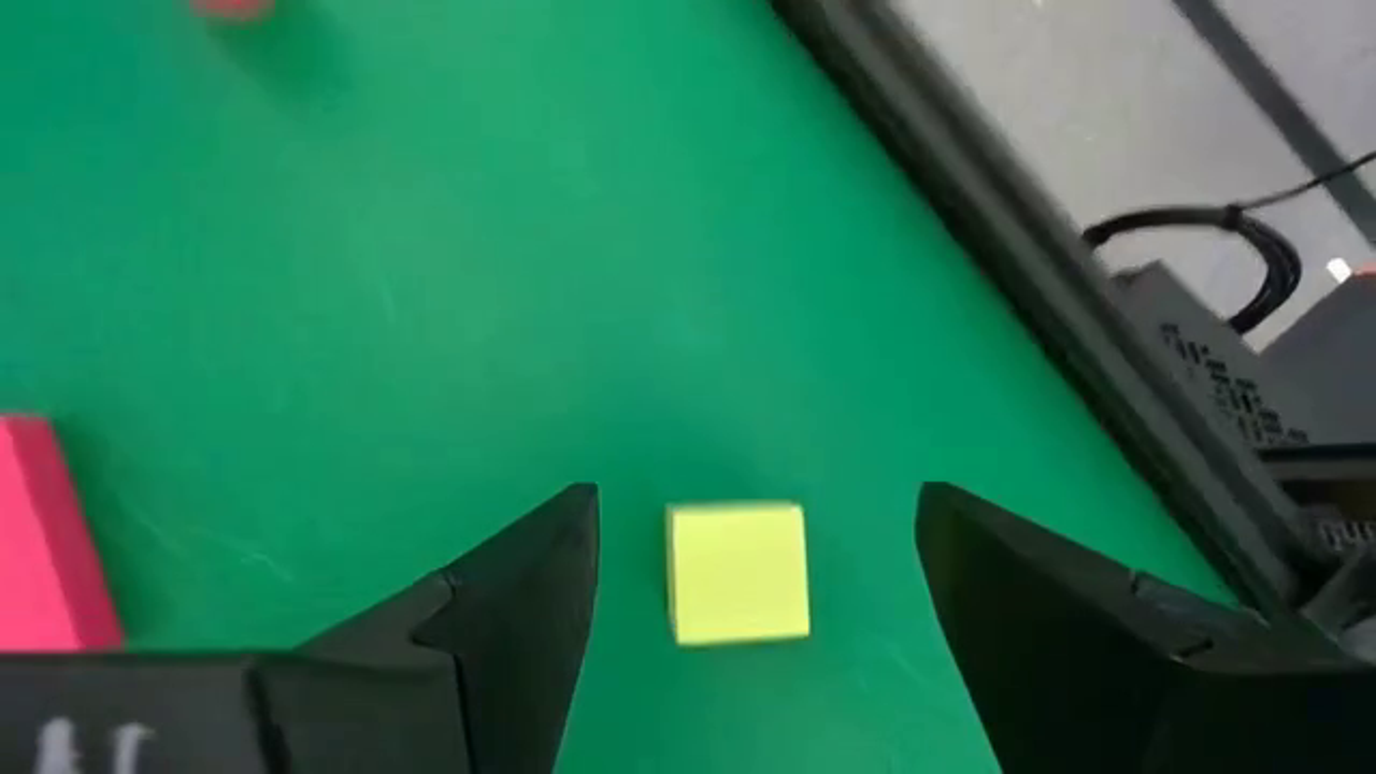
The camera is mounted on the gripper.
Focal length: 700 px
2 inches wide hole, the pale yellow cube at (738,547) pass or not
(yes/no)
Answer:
yes
